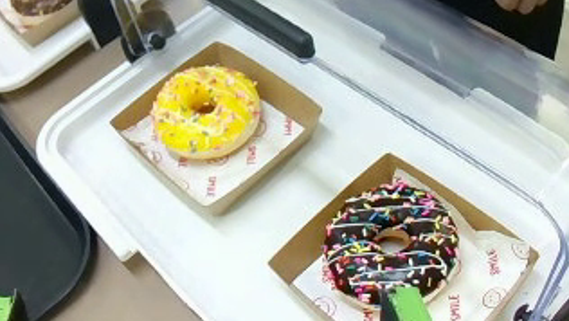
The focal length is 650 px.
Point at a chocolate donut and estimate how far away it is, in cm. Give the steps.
Location: (407, 213)
Endpoints: (324, 254), (457, 230)
Size in the image = √((457 − 324)² + (254 − 230)²) = 135 px
Actual size ≈ 9.3 cm
Distance = focal length × actual size / size in the image = 650 × 9.3 / 135 = 44.8 cm
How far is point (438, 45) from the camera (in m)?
0.37
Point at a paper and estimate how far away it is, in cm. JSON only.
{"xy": [206, 181], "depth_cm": 53.1}
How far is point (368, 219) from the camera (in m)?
0.44
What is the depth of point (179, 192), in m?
0.53
